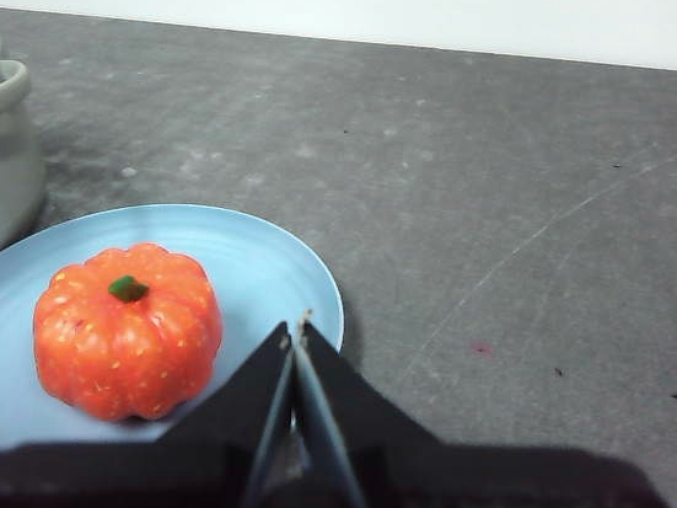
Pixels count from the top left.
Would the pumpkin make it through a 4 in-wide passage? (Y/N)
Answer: Y
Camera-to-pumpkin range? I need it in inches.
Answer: Its depth is about 8.7 in.
